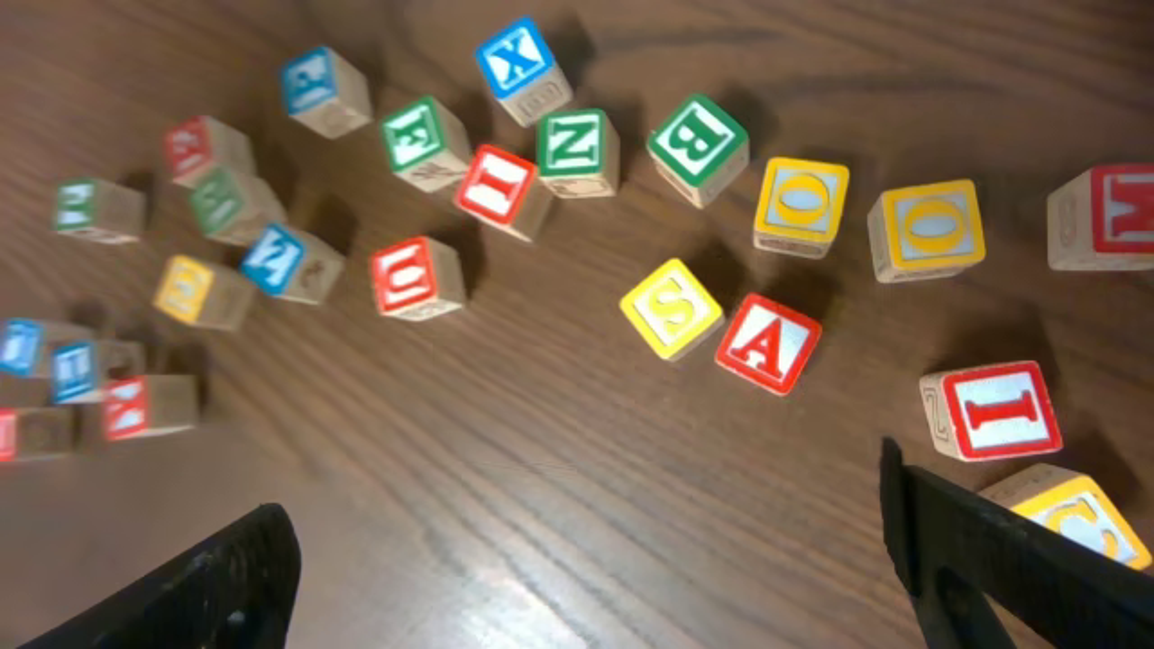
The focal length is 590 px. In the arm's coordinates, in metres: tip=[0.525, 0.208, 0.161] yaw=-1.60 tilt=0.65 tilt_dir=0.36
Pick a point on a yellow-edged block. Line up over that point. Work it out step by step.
Yellow-edged block: at (1052, 494)
Where the gripper would land: (678, 466)
Offset right in the picture ≈ 0.122 m
Offset up in the picture ≈ -0.003 m
Picture right, in the arm's axes = (cos(yaw), sin(yaw)) = (cos(-1.60), sin(-1.60)) = (-0.029, -1.000)
Picture up, in the arm's axes = (-sin(yaw), cos(yaw)) = (1.000, -0.029)
Move = offset right · picture right + offset up · picture up = 0.122 · (-0.029, -1.000) + (-0.003) · (1.000, -0.029) = (-0.007, -0.122) m
Goal = tip + move = (0.525, 0.208) + (-0.007, -0.122) = (0.518, 0.086) m
Distance to move = √((-0.007)² + (-0.122)²) = 0.122 m
Lined up to begin with (within 0.02 m)? 0.122 ≥ 0.02, so no
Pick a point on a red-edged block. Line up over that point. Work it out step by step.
Red-edged block: at (770, 336)
Where the gripper would land: (678, 466)
Offset right in the picture ≈ 0.039 m
Offset up in the picture ≈ 0.050 m
Picture right, in the arm's axes = (cos(yaw), sin(yaw)) = (cos(-1.60), sin(-1.60)) = (-0.029, -1.000)
Picture up, in the arm's axes = (-sin(yaw), cos(yaw)) = (1.000, -0.029)
Move = offset right · picture right + offset up · picture up = 0.039 · (-0.029, -1.000) + 0.050 · (1.000, -0.029) = (0.049, -0.040) m
Goal = tip + move = (0.525, 0.208) + (0.049, -0.040) = (0.574, 0.168) m
Distance to move = √(0.049² + (-0.040)²) = 0.063 m
Lined up to begin with (within 0.02 m)? 0.063 ≥ 0.02, so no
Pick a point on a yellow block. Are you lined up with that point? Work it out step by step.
Yellow block: at (671, 309)
Where the gripper would land: (678, 466)
Offset right in the picture ≈ 0.002 m
Offset up in the picture ≈ 0.062 m
Picture right, in the arm's axes = (cos(yaw), sin(yaw)) = (cos(-1.60), sin(-1.60)) = (-0.029, -1.000)
Picture up, in the arm's axes = (-sin(yaw), cos(yaw)) = (1.000, -0.029)
Move = offset right · picture right + offset up · picture up = 0.002 · (-0.029, -1.000) + 0.062 · (1.000, -0.029) = (0.062, -0.004) m
Goal = tip + move = (0.525, 0.208) + (0.062, -0.004) = (0.587, 0.204) m
Distance to move = √(0.062² + (-0.004)²) = 0.062 m
Lined up (within 0.02 m)? 0.062 ≥ 0.02, so no
